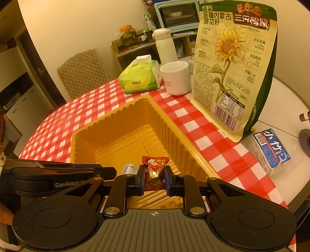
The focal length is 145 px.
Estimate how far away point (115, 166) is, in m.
0.30
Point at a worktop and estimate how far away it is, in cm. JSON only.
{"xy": [193, 124], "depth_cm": 32.3}
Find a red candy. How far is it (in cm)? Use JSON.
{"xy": [155, 170], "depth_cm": 13.6}
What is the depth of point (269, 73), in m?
0.16
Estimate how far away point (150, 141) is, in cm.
32.3
